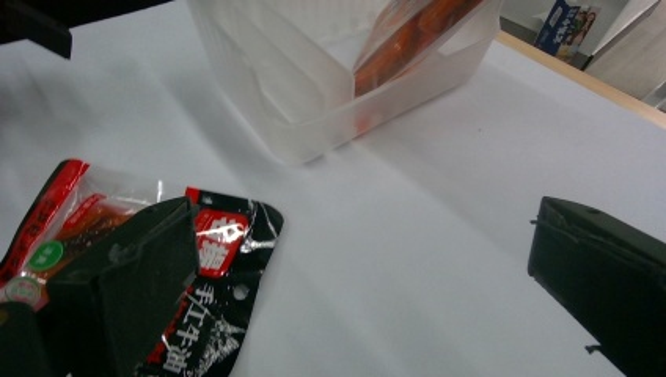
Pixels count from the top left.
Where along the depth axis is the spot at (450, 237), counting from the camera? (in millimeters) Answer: Roughly 225 mm from the viewpoint.
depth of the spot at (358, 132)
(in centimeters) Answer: 26.4 cm, roughly.
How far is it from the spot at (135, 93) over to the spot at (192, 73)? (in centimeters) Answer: I get 5.2 cm.
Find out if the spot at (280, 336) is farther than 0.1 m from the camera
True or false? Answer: True
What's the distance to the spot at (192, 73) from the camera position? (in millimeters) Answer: I'd estimate 319 mm.
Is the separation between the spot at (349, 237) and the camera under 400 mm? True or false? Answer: True
